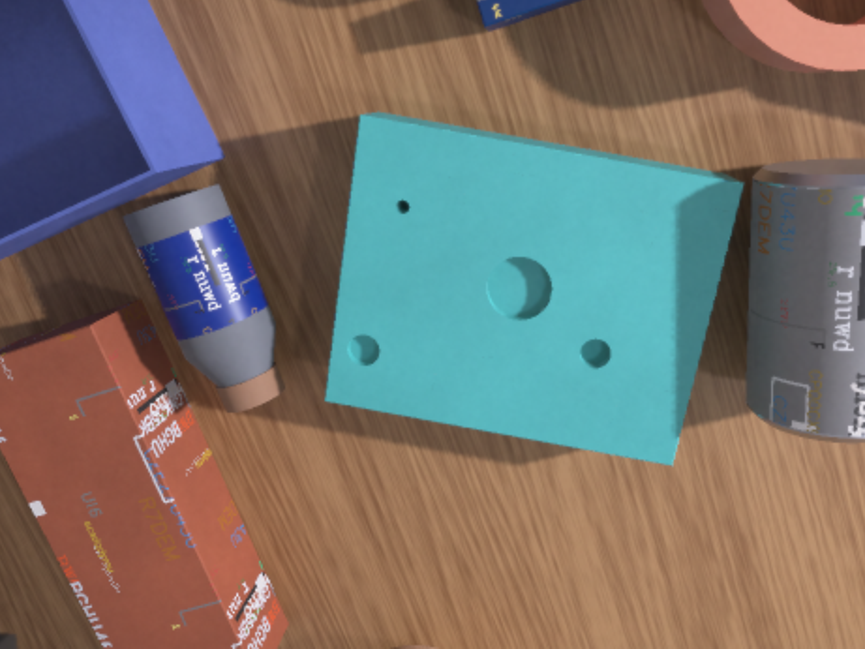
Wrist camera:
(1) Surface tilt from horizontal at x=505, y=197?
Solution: 0°
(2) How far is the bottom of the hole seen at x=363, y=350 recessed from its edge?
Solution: 0.5 centimeters
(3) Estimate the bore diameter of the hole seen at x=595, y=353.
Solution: 1.4 centimeters
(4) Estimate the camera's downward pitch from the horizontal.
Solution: 72°
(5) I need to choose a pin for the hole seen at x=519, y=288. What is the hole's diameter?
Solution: 2.9 centimeters
